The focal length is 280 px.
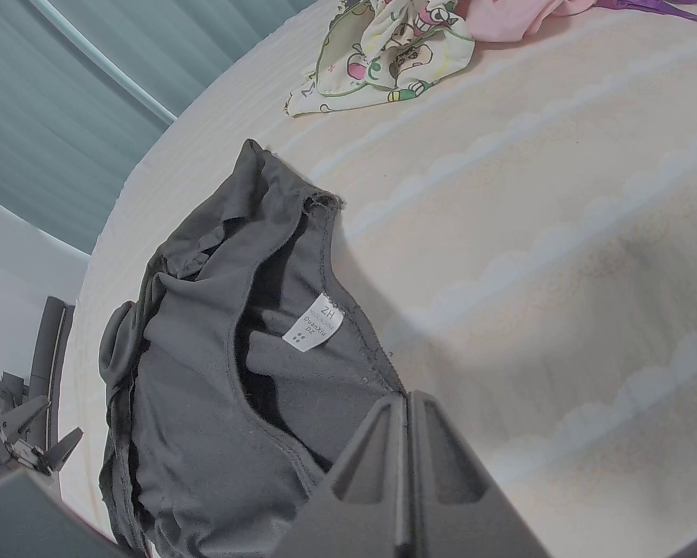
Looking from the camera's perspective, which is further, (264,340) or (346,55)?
(346,55)

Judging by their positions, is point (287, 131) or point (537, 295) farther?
point (287, 131)

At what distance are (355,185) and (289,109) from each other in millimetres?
174

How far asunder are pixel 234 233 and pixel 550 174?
0.785 feet

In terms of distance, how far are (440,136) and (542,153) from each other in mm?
72

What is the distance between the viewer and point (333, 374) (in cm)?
13.5

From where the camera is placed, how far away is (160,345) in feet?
0.85

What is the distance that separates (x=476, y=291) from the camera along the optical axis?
0.12 m

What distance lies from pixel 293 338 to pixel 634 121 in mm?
241

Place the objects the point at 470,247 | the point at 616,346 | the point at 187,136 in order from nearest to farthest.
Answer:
the point at 616,346
the point at 470,247
the point at 187,136

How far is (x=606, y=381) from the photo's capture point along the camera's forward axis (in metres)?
0.08

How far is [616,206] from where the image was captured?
9.2cm

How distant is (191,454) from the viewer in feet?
0.60

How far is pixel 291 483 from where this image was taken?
13.2 centimetres

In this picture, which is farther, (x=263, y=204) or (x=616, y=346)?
(x=263, y=204)

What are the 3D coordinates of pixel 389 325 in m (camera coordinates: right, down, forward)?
(0.021, 0.024, 0.144)

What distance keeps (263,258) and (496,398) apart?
165 millimetres

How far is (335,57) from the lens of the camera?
0.741 ft

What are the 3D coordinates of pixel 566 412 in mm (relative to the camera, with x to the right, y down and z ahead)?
(85, 57, 84)

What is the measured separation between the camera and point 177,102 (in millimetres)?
1228

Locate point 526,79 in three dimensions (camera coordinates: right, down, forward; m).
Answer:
(0.126, -0.146, 0.144)

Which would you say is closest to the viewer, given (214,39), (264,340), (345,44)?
(264,340)

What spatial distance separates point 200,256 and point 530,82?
32.1 centimetres
